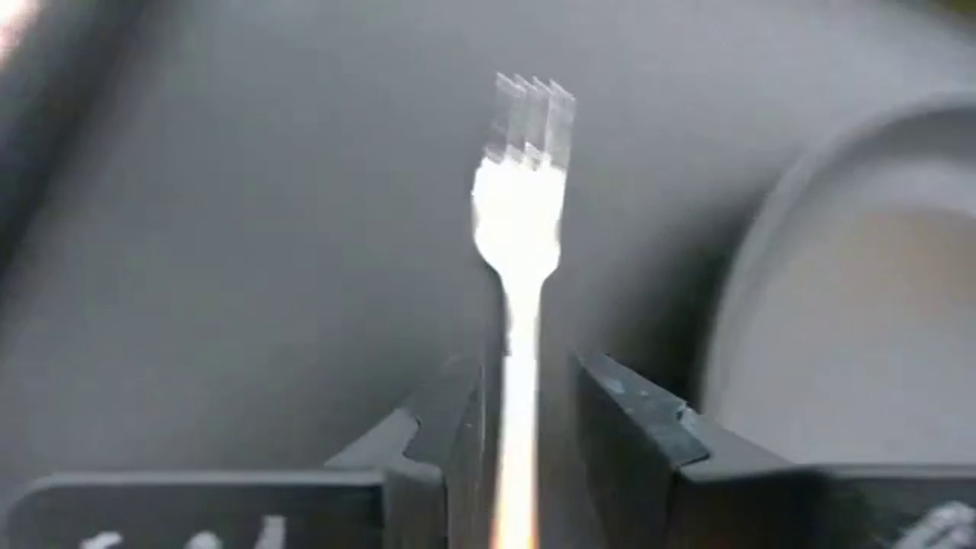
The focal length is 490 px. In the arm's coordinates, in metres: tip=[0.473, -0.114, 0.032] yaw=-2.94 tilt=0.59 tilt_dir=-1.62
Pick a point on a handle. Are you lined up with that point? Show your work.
Handle: at (516, 443)
Going straight down, the gripper lands at: (499, 366)
Gap right in the image ≈ 0.005 m
Gap up in the image ≈ -0.021 m
Image right, in the arm's axes = (cos(yaw), sin(yaw)) = (cos(-2.94), sin(-2.94)) = (-0.980, -0.200)
Image up, in the arm's axes = (-sin(yaw), cos(yaw)) = (0.200, -0.980)
Move = gap right · image right + gap up · image up = 0.005 · (-0.980, -0.200) + (-0.021) · (0.200, -0.980) = (-0.009, 0.020) m
Goal = tip + move = (0.473, -0.114) + (-0.009, 0.020) = (0.464, -0.094) m
Distance to move = √((-0.009)² + 0.020²) = 0.022 m
Lined up (within 0.02 m)? 0.022 ≥ 0.02, so no
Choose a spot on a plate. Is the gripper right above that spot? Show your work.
Plate: at (854, 305)
Going straight down, the gripper lands at: (499, 366)
Gap right in the image ≈ 0.133 m
Gap up in the image ≈ 0.023 m
Image right, in the arm's axes = (cos(yaw), sin(yaw)) = (cos(-2.94), sin(-2.94)) = (-0.980, -0.200)
Image up, in the arm's axes = (-sin(yaw), cos(yaw)) = (0.200, -0.980)
Move = gap right · image right + gap up · image up = 0.133 · (-0.980, -0.200) + 0.023 · (0.200, -0.980) = (-0.126, -0.049) m
Goal = tip + move = (0.473, -0.114) + (-0.126, -0.049) = (0.347, -0.163) m
Distance to move = √((-0.126)² + (-0.049)²) = 0.135 m
Lined up (within 0.02 m)? 0.135 ≥ 0.02, so no
